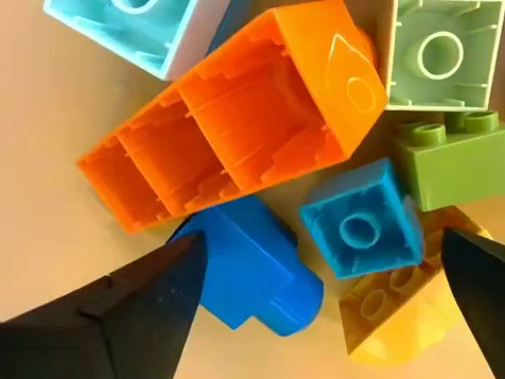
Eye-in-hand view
Turning the picture a quarter turn counterclockwise, is the blue block at pixel (359, 217) then below or above the green studded block at pixel (460, 157)? below
If a vertical crop line were drawn between the green studded block at pixel (460, 157) and the blue block at pixel (359, 217), which side, left or right, should you keep to retain the green studded block at pixel (460, 157)? right
